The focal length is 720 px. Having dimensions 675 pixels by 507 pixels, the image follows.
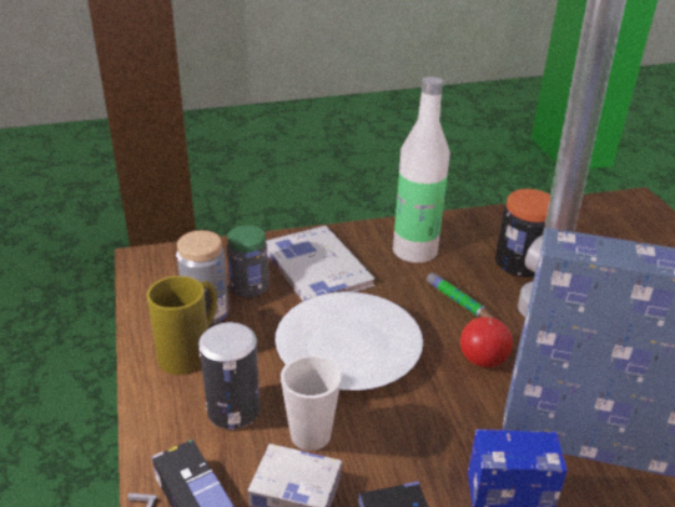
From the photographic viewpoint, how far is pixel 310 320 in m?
1.05

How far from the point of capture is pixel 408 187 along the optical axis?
112.7 centimetres

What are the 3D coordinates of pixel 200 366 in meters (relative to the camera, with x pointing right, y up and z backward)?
(-0.184, -0.152, -0.974)

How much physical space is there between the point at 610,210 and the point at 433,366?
0.58 meters

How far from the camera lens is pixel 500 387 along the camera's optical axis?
37.78 inches

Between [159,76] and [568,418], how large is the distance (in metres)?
1.69

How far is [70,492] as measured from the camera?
71.52 inches

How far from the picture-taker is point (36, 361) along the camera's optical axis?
86.65 inches

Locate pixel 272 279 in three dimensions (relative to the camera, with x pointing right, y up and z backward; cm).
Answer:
(-10.3, -4.1, -115.0)

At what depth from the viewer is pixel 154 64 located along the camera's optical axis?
2124 mm

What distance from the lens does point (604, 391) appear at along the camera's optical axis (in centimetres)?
79.8

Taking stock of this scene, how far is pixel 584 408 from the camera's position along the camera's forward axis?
2.690ft

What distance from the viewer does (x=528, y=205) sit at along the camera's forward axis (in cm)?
112.0

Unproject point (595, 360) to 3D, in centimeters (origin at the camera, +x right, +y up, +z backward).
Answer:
(28.4, -11.7, -77.8)
